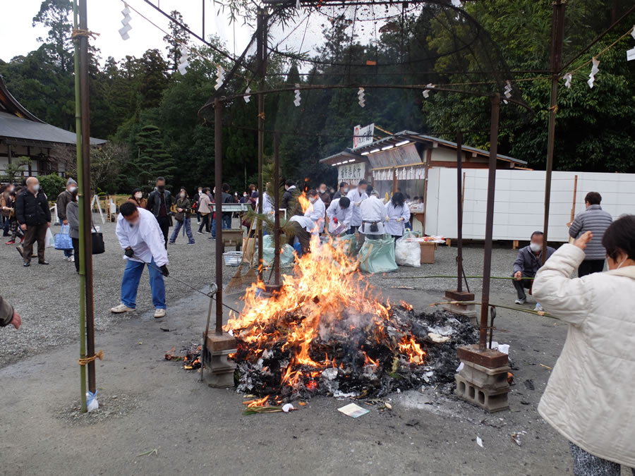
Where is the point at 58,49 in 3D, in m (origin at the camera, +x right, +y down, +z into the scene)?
(-28.81, -21.07, 49.22)

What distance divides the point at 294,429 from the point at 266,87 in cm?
386

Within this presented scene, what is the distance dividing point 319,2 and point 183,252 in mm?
9443

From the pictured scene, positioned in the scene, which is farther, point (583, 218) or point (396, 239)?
point (396, 239)

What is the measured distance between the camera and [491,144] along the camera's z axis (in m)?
3.78

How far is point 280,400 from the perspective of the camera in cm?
379

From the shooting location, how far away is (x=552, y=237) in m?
13.8

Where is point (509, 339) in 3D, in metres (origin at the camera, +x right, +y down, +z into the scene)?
(2.38, 1.26, 5.47)

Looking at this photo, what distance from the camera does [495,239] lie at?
1416 cm

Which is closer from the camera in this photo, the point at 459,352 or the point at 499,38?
the point at 459,352

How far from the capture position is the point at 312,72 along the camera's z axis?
417cm

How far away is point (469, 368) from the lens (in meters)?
3.82

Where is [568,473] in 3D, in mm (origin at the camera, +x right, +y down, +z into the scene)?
(1623, 1524, 2857)

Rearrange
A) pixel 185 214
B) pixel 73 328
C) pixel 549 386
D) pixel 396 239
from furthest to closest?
pixel 185 214, pixel 396 239, pixel 73 328, pixel 549 386

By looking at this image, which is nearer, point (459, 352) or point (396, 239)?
point (459, 352)

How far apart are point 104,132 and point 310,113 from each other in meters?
45.0

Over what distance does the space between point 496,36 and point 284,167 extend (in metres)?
12.3

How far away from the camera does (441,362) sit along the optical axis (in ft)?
14.8

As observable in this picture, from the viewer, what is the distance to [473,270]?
10125 mm

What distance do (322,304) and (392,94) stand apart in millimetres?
6484

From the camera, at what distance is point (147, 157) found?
32938 mm

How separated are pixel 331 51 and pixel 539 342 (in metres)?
4.17

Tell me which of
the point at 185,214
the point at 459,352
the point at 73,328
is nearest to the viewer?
the point at 459,352
